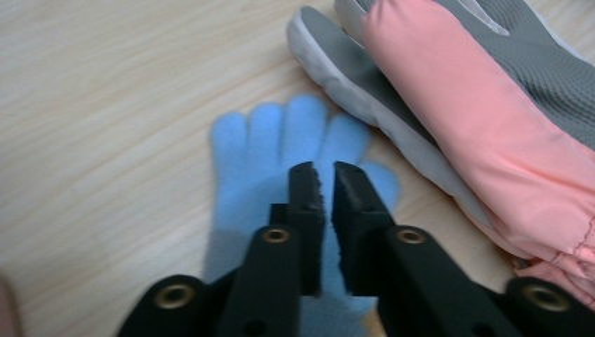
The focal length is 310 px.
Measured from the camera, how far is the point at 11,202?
13.9 cm

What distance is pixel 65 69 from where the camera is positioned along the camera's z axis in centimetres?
17.0

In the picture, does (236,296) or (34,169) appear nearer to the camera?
(236,296)

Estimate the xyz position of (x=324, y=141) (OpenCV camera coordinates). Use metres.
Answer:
(0.012, -0.013, 0.138)

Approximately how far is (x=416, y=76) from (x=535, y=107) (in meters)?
0.043

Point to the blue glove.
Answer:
(295, 162)

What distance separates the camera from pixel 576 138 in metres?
0.105

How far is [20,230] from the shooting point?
134 mm

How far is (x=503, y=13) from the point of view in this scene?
0.478 ft

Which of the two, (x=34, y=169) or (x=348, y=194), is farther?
(x=34, y=169)

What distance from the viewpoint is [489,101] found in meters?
0.101

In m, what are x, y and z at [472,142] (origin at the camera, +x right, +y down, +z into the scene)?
(0.056, -0.008, 0.098)

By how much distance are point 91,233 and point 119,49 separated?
4.21 inches

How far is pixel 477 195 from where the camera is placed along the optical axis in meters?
0.103

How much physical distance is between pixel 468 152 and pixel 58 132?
18.5cm

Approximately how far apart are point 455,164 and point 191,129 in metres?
0.119

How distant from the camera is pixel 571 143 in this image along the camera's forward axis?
0.100 metres

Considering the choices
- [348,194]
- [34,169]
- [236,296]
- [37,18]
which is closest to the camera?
[236,296]
